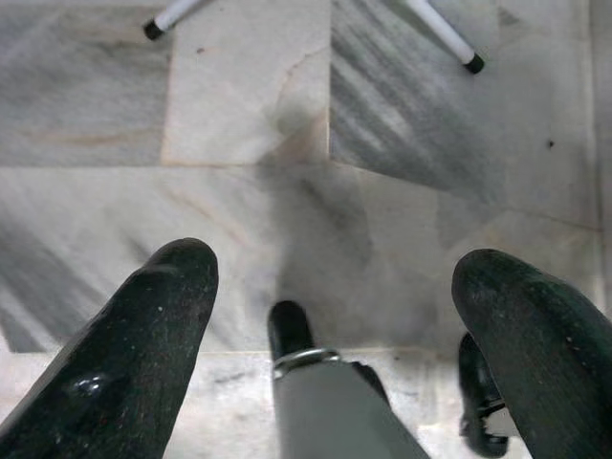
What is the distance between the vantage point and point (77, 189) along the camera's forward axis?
638 millimetres

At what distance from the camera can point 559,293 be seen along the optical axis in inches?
2.76

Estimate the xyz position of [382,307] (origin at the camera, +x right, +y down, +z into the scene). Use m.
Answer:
(0.120, 0.131, 0.642)

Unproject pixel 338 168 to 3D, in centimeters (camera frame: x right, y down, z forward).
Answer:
(4.9, -10.0, 66.3)

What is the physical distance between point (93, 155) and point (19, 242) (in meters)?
0.180

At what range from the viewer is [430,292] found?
0.651 m

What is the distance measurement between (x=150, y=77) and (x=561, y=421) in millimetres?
742

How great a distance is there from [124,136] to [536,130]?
2.349 feet

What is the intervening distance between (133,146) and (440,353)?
619 millimetres

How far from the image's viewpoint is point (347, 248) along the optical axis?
2.120 feet

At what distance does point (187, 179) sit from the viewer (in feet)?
2.126

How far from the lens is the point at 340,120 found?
2.216 ft

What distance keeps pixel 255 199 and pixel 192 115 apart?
18.2 centimetres

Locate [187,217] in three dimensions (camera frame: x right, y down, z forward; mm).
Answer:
(-198, -17, 639)

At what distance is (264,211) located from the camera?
0.647 metres

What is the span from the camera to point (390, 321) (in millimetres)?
641

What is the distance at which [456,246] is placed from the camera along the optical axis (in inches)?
25.78

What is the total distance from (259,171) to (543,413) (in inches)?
24.19
